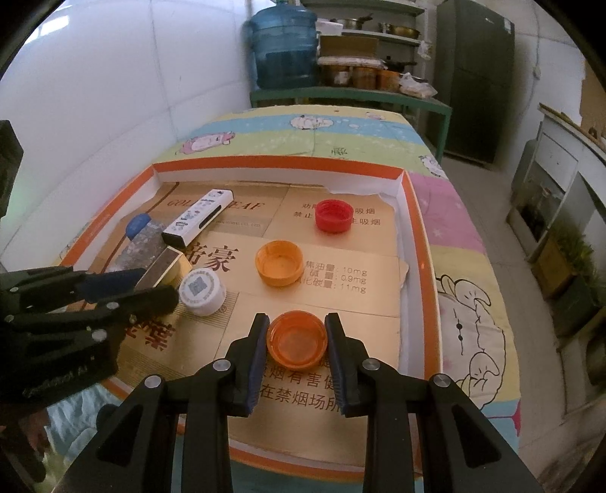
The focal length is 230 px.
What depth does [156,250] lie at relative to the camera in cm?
16.4

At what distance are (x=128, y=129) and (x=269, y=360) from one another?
1.456 feet

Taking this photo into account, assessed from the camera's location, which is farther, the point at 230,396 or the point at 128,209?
the point at 128,209

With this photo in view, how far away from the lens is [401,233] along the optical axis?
172 millimetres

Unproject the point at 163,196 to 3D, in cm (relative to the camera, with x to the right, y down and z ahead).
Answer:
(-16.4, -7.6, 24.0)

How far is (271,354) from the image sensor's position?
0.108 meters

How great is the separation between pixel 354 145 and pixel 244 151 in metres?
0.161

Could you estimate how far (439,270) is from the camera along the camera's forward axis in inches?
6.01

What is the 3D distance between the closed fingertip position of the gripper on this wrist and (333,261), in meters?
0.051

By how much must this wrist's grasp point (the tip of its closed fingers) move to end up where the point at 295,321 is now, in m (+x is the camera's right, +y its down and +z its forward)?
(-0.003, -0.005, -0.012)

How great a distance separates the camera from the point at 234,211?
7.99 inches

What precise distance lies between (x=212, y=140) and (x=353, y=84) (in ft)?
2.324

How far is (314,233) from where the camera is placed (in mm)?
178

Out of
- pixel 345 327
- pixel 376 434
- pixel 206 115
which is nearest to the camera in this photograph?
pixel 376 434

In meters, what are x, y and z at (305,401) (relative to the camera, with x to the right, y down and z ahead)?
(0.003, 0.071, 0.102)

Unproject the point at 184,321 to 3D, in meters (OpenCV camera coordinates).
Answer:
(-0.073, 0.039, 0.134)

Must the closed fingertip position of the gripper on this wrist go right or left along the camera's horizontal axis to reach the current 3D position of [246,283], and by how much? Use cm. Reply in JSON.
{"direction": "left", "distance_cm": 3.5}

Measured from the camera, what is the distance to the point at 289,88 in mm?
735

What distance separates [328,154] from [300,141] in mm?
65

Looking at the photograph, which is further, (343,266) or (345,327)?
(343,266)

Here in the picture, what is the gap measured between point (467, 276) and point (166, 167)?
1.104 feet

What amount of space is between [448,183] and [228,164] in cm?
26.2

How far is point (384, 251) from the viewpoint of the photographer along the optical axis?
0.161 m

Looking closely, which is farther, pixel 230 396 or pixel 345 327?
pixel 345 327

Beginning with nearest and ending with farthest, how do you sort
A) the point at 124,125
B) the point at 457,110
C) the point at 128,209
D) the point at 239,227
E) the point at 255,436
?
the point at 255,436, the point at 239,227, the point at 128,209, the point at 124,125, the point at 457,110

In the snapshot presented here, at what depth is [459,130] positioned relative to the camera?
4.304ft

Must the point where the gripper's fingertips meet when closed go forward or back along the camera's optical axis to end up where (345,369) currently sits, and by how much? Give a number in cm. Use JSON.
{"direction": "back", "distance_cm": 5.2}
